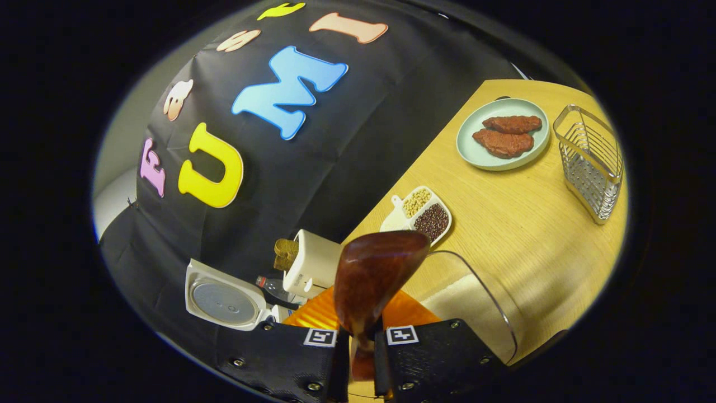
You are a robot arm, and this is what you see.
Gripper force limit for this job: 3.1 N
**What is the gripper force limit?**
3.1 N

**Camera-to-pixel (295, 80) range?**
About 0.409 m.

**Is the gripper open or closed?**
The gripper is closed around a dark brown object.

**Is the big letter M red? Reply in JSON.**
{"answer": "no"}

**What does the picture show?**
A gripper holds a glossy dark brown, spoon-like object over a wooden table with a plate of browned meat, a divided dish, a metal grater-like rack and a toaster, beside a dark backdrop with colorful letters.

**Who is nearer to the camera, the bottle at (272, 286) or the dark brown wooden spoon at (371, 280)?**
The dark brown wooden spoon.

